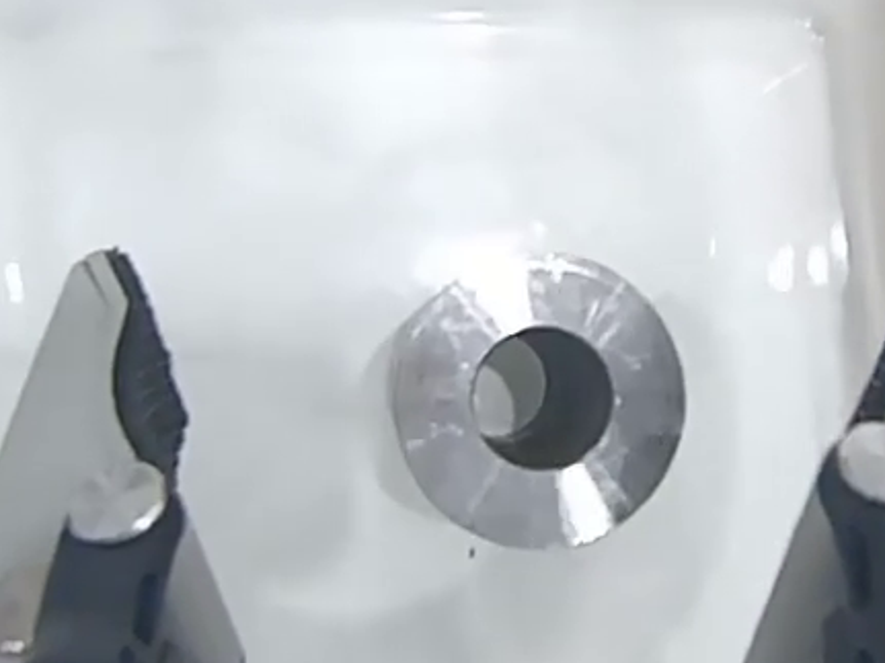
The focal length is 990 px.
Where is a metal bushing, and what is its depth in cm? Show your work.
Location: (543, 376)
Endpoints: (392, 417), (682, 388)
Apparent size = √((682 − 392)² + (417 − 388)²) = 291 px
Actual size ≈ 3.8 cm
Distance from the camera = focal length × actual size ÷ apparent size = 990 × 3.8 ÷ 291 = 12.9 cm
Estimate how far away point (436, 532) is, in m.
0.173
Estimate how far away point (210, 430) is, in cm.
16.9
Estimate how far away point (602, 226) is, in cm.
18.3
